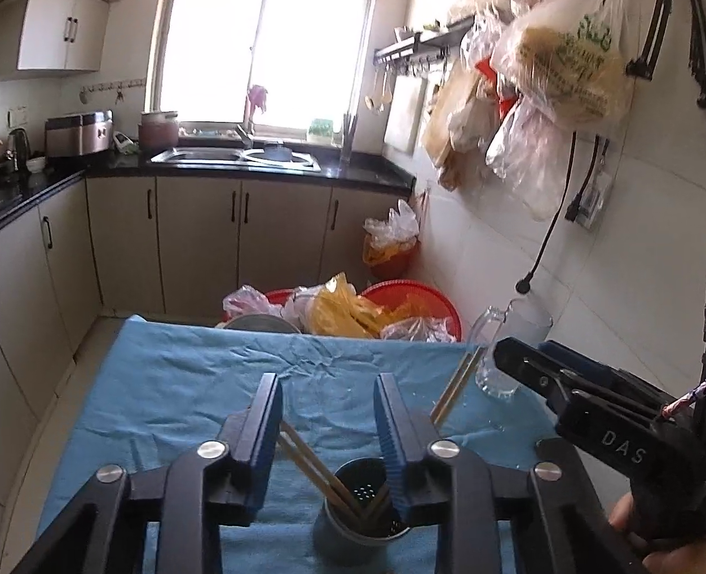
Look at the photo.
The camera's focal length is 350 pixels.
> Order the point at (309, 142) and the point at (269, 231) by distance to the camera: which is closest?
I'd say the point at (269, 231).
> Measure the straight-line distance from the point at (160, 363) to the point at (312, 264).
Somewhere around 1.12 m.
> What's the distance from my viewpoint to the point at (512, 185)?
That's 0.65 m.
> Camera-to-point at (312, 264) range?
I'd estimate 1.54 m.
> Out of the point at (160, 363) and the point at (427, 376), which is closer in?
That's the point at (160, 363).
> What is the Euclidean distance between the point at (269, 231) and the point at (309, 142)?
0.69 m
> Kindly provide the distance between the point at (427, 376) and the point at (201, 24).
Best guess: 2.05 m.
